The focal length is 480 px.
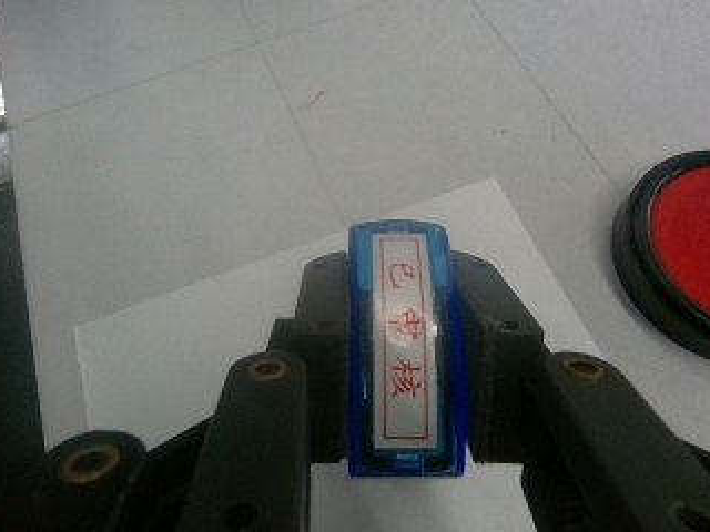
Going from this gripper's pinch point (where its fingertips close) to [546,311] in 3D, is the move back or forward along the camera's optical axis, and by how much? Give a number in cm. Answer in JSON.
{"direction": "forward", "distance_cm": 3.7}

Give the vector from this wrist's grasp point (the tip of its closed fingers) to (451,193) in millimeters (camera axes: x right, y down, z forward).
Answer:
(26, -32, 56)

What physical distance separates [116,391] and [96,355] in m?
0.014

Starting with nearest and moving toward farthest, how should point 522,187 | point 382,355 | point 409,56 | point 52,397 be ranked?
point 382,355 < point 52,397 < point 522,187 < point 409,56

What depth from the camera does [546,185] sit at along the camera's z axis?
0.168m

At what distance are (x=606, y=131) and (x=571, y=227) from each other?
0.145 ft

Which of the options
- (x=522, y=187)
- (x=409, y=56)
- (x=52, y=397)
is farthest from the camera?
(x=409, y=56)

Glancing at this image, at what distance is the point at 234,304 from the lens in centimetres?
15.6

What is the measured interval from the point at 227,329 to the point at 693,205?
0.150 meters

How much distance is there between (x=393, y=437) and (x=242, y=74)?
17.1 cm

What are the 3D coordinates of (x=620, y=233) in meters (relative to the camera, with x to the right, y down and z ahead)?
(0.084, -0.010, 0.152)

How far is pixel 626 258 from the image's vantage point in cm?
14.8

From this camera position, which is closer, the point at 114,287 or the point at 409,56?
the point at 114,287

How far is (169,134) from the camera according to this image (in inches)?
7.30

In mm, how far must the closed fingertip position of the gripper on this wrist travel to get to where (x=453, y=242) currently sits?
57

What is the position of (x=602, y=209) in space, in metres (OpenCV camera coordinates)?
(0.084, -0.019, 0.163)

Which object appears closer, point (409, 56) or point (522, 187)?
point (522, 187)

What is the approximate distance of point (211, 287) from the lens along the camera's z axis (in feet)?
0.519

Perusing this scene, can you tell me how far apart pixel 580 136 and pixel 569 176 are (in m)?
0.019

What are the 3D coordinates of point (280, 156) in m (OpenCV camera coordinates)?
(-0.028, -0.041, 0.179)

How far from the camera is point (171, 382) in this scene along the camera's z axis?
14.6 centimetres

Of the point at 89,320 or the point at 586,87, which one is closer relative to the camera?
the point at 89,320

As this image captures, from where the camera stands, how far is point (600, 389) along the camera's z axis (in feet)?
0.207

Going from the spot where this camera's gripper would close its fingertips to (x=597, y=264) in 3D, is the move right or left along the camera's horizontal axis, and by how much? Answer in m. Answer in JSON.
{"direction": "right", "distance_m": 0.070}

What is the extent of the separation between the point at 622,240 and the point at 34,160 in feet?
0.697

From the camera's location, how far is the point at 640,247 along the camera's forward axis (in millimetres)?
144

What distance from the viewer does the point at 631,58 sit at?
190mm
